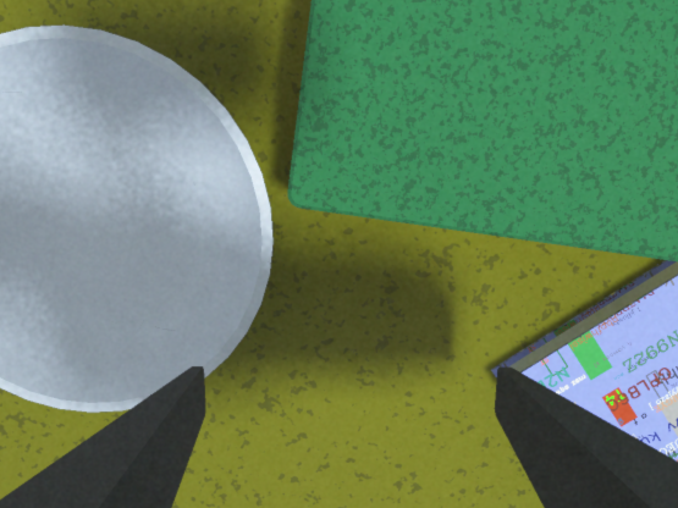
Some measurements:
Q: State whether the bowl seen at (92, 219) appears left or right of the gripper.
a) left
b) right
A: a
Q: How far must the jaws travel forward to reach the level of the bowl seen at (92, 219)?
a) 6cm
b) 3cm
A: b
Q: In the wrist view, how should the gripper be shifted to sit in line with the sponge seen at (518, 108)?
a) 4cm right, then 7cm down
b) 4cm left, then 7cm up
c) 4cm right, then 7cm up
d) 4cm left, then 7cm down
A: c
Q: how much do we translate the arm in the plane normal to the approach direction to target the spot at (127, 283)
a) 7cm left, then 2cm down
b) 7cm right, then 2cm up
c) 7cm right, then 2cm down
d) 7cm left, then 2cm up
A: d
